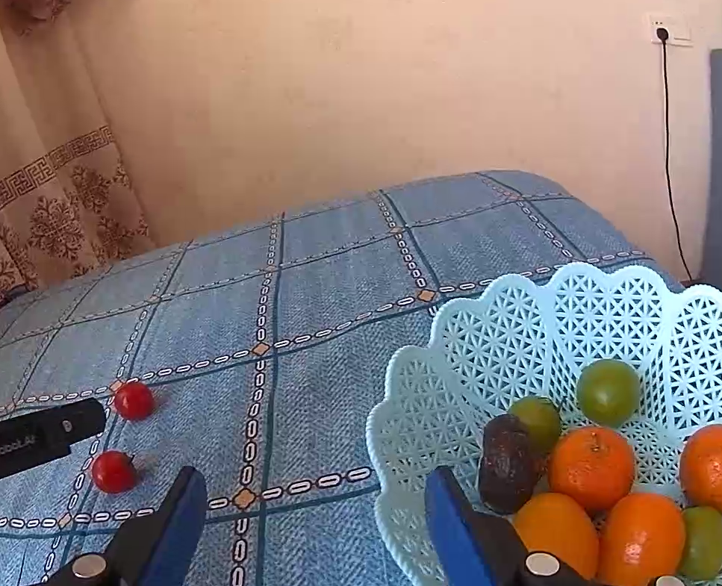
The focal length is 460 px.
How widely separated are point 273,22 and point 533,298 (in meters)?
1.004

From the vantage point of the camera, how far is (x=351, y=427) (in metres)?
0.246

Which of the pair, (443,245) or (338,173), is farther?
(338,173)

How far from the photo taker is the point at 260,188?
1.152m

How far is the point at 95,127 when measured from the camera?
0.965m

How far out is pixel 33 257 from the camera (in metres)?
0.717

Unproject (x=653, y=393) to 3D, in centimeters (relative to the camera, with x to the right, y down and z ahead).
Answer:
(16.0, 4.7, 20.8)

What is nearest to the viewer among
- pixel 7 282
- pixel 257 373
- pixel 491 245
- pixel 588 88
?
pixel 257 373

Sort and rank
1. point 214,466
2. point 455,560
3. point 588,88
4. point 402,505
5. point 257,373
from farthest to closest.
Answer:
point 588,88, point 257,373, point 214,466, point 402,505, point 455,560

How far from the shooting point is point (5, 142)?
627 millimetres

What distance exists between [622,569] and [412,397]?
11.2 centimetres

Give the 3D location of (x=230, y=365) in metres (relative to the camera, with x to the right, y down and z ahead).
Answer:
(-0.095, 0.052, 0.321)

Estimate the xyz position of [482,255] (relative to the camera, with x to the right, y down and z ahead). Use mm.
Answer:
(97, -31, 360)

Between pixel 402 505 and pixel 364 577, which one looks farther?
pixel 364 577

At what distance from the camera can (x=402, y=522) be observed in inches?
5.32

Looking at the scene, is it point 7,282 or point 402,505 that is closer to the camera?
point 402,505

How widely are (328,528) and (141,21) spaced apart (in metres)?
1.181

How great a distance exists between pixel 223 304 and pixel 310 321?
0.310ft

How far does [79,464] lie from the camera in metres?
0.257

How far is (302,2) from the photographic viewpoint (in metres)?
0.926

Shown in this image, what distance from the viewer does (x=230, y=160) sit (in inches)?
43.68

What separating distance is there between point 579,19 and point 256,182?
3.180ft

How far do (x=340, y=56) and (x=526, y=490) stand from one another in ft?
3.500
